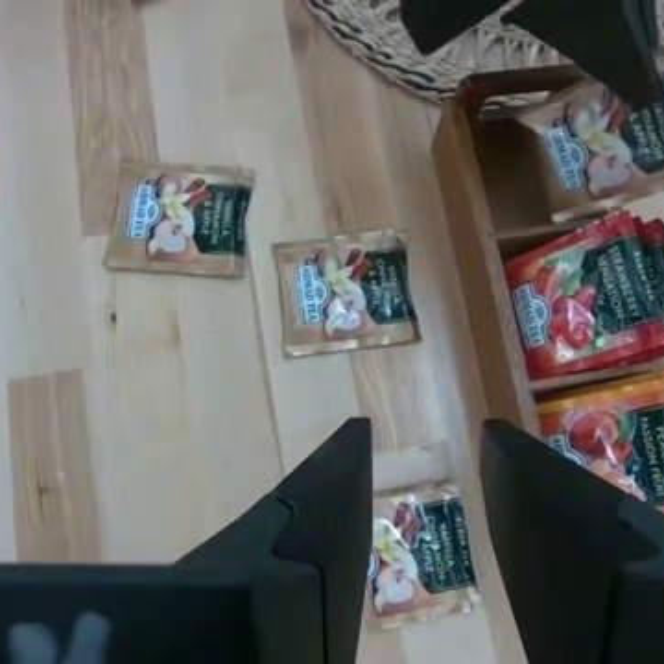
To be level with the paper tea sachet seen at (185, 201), the gripper must still advance 243 mm.
The distance separating the brown-gold tea sachet seen at (423, 583) from the fingertips is 216 mm.
Aligning the TCP with the paper tea sachet seen at (185, 201) requires a shift to the left.
